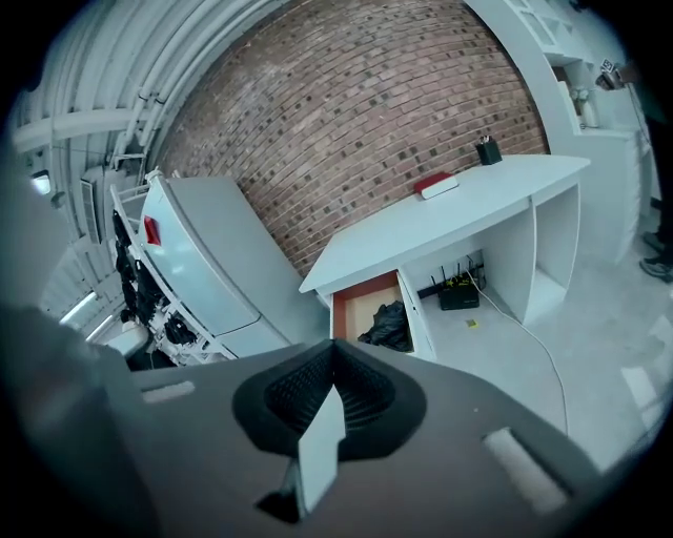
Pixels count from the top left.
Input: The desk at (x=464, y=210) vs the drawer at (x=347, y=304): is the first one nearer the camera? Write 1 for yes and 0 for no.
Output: 1
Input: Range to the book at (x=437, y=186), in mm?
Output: 588mm.
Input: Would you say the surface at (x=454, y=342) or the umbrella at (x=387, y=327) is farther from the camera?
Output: The surface at (x=454, y=342).
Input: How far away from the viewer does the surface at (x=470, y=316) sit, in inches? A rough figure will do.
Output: 31in.
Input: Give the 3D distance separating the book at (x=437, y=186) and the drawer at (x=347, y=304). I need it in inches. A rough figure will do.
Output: 26in.
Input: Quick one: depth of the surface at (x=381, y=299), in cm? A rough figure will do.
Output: 64cm.
